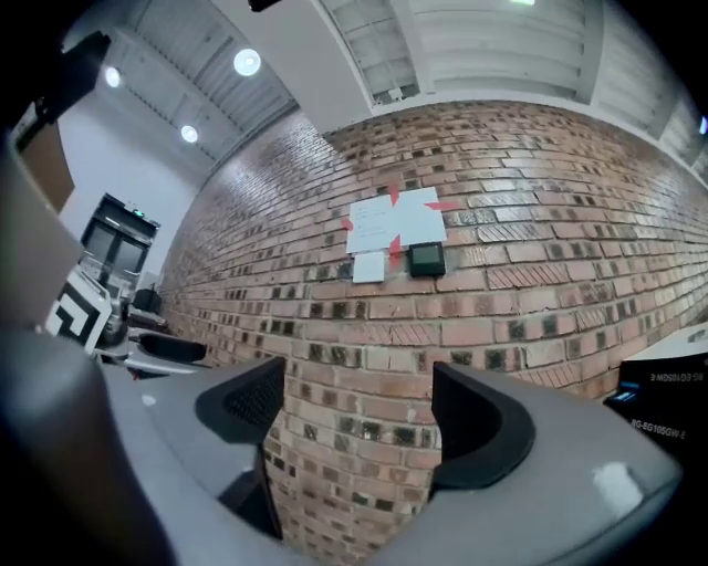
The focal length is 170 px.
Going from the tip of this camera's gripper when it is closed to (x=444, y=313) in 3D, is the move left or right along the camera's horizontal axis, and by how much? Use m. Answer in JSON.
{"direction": "right", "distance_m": 0.208}

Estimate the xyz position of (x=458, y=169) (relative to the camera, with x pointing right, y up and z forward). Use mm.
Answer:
(348, 379, 459)

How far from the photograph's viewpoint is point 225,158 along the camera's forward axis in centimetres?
346.8

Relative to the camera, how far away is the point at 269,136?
5.937ft

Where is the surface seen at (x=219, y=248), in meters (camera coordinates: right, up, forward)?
(-0.989, 0.236, 1.007)

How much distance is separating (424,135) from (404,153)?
0.518 ft

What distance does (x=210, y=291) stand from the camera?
2.817ft

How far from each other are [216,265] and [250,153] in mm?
2115

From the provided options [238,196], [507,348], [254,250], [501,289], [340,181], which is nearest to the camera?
[507,348]

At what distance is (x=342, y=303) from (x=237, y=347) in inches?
20.64

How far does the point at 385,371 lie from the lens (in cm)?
36.3

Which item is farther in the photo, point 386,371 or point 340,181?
point 340,181

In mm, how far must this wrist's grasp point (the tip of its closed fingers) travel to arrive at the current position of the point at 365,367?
323

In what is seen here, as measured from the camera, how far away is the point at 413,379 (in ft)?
1.09

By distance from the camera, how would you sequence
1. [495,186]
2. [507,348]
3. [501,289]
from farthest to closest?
[495,186] → [501,289] → [507,348]

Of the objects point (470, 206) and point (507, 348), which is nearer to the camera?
point (507, 348)

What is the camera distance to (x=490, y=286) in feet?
1.08

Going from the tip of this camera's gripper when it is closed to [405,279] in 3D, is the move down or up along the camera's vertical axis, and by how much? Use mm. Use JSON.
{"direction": "up", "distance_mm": 57}

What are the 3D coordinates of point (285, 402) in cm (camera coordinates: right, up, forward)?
(-21.6, -37.6, 42.8)

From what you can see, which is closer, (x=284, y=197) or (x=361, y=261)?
(x=361, y=261)

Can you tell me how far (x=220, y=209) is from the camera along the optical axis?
137.4cm

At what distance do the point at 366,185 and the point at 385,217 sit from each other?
0.637 feet

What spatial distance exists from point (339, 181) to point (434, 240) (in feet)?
1.63

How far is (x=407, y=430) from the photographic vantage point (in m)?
0.29

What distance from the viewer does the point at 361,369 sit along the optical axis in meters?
0.39

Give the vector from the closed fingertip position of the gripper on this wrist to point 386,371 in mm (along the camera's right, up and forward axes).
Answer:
(78, -161, 256)

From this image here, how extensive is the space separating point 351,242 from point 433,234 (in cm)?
24.7
